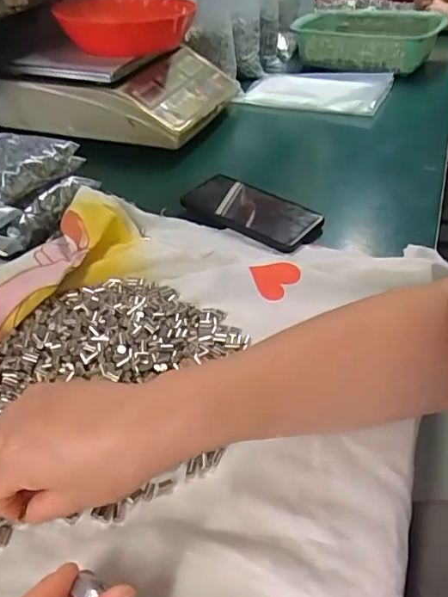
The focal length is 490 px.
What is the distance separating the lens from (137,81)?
733 millimetres

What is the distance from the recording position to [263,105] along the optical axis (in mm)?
907

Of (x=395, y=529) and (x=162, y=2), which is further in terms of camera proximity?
(x=162, y=2)

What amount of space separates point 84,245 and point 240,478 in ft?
0.951

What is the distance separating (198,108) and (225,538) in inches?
25.37

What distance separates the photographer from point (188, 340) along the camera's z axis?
0.417m

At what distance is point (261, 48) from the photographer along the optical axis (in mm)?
1067

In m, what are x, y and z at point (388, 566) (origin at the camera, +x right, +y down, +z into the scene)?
(0.094, 0.154, 0.270)

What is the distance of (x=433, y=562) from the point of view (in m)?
0.409

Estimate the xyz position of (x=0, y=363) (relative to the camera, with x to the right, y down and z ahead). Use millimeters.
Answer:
(-176, 52, 393)

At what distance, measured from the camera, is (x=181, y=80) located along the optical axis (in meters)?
0.796

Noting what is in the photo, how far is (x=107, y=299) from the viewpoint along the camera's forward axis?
0.460 meters

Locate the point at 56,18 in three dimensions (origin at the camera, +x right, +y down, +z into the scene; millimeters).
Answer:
(-236, -393, 742)

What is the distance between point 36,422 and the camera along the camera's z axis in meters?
0.257

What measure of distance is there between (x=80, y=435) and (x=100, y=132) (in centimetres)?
58.7

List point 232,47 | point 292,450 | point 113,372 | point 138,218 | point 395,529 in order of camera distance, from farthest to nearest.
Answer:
point 232,47 → point 138,218 → point 113,372 → point 292,450 → point 395,529

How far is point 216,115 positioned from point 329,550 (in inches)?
27.32

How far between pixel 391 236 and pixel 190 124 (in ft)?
1.110

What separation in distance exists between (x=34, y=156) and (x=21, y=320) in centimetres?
18.4

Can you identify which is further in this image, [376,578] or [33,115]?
[33,115]

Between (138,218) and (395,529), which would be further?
(138,218)

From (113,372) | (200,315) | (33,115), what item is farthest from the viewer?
(33,115)

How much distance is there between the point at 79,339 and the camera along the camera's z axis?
16.11 inches
